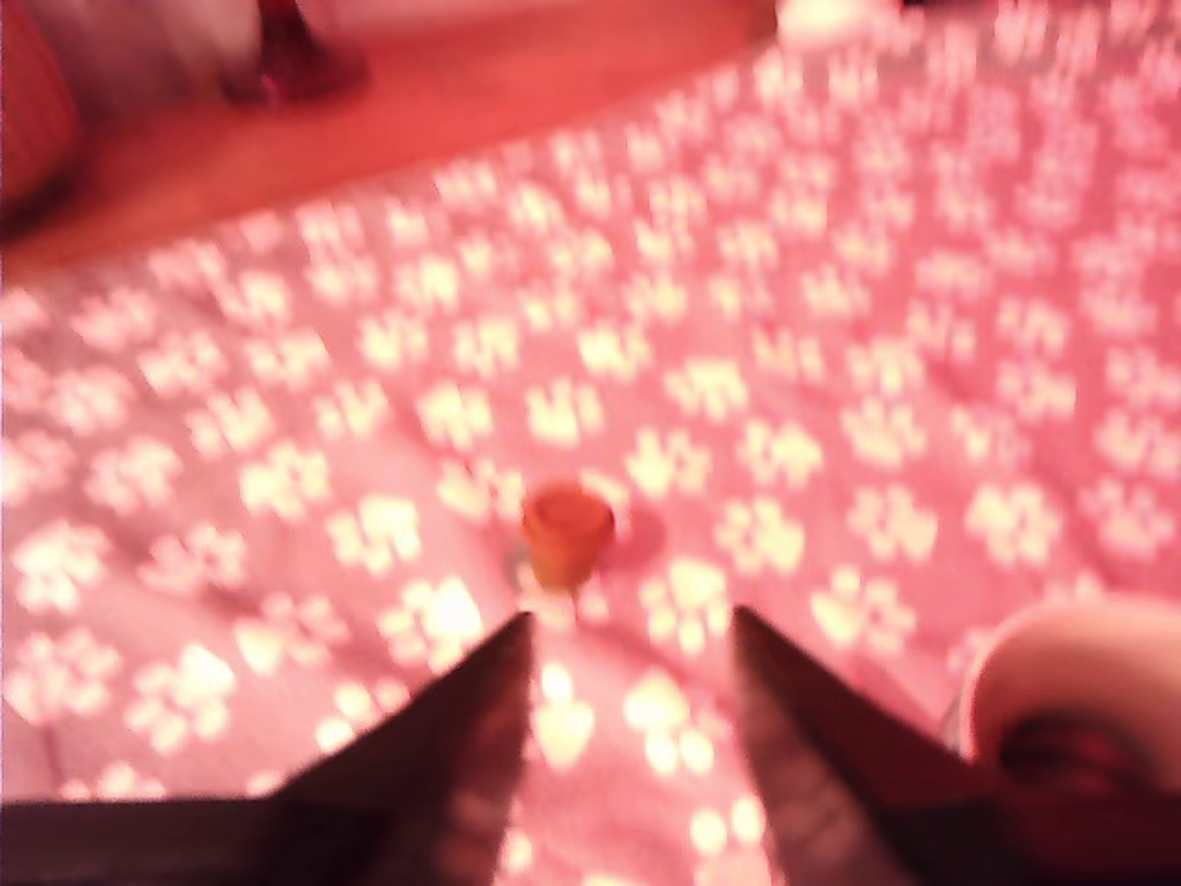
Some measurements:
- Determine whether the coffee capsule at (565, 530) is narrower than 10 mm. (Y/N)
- N
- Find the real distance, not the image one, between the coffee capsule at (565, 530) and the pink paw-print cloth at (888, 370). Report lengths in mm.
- Best guess: 174 mm.
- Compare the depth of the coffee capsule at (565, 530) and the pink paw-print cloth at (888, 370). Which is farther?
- The more distant is the pink paw-print cloth.
